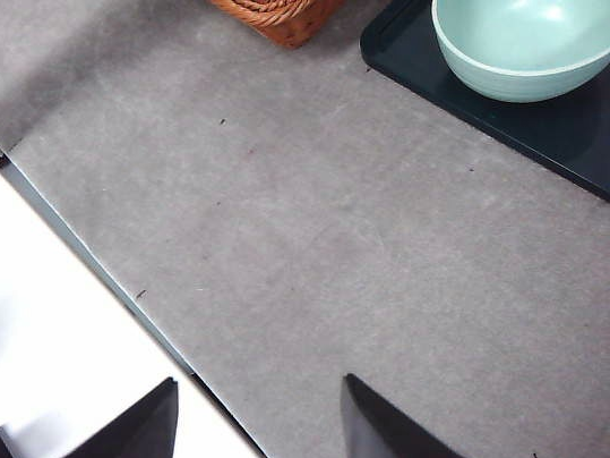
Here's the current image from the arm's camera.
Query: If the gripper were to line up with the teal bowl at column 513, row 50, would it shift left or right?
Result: Right
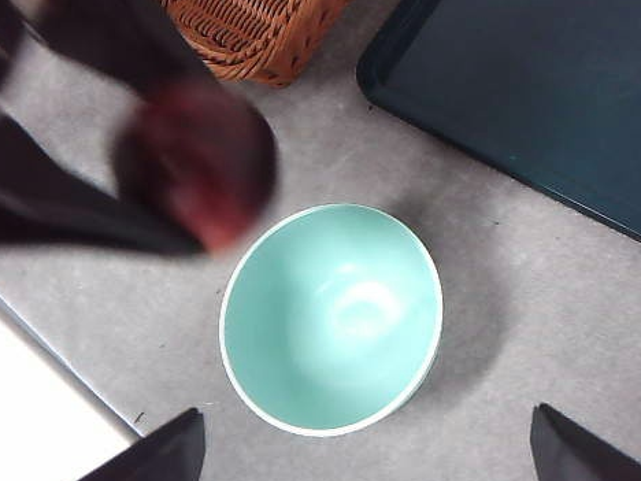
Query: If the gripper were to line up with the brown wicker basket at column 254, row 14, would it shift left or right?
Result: Left
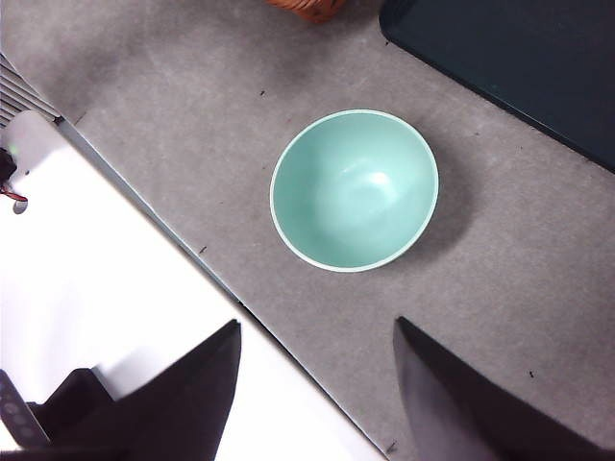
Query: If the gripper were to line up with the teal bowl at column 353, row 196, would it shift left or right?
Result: Right
